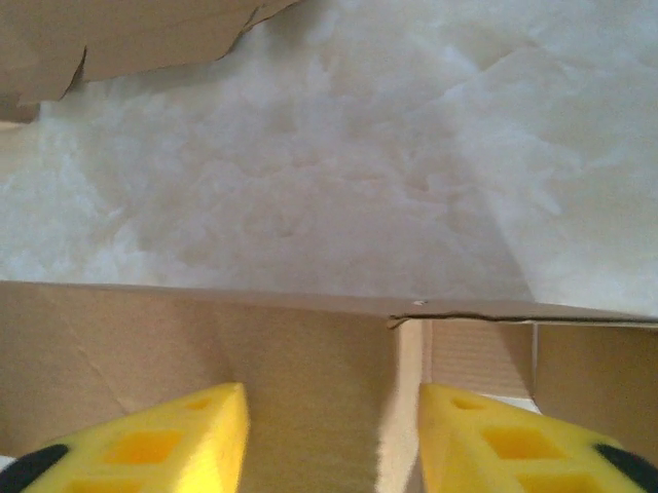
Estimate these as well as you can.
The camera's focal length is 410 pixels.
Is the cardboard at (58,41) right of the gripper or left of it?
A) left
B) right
A

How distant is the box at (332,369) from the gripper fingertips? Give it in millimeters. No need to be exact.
9mm

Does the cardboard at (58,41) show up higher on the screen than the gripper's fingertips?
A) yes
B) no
A

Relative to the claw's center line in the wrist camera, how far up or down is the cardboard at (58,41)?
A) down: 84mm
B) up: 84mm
B

